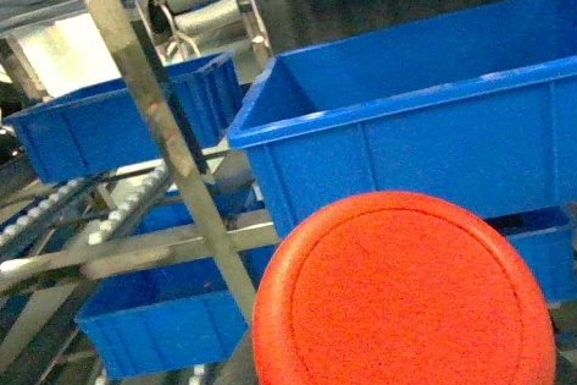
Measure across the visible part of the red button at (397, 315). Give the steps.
True size: about 3.9 cm
Endpoints: (255, 315), (548, 315)
Apparent size = 548 - 255 = 293 px
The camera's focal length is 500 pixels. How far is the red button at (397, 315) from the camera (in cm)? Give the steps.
Depth = focal length * true size / apparent size = 500 * 3.9 / 293 = 6.7 cm
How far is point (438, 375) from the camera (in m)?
0.062
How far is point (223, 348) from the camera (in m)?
0.979
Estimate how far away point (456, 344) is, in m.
0.063
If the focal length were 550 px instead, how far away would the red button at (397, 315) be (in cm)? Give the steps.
Depth = focal length * true size / apparent size = 550 * 3.9 / 293 = 7.3 cm
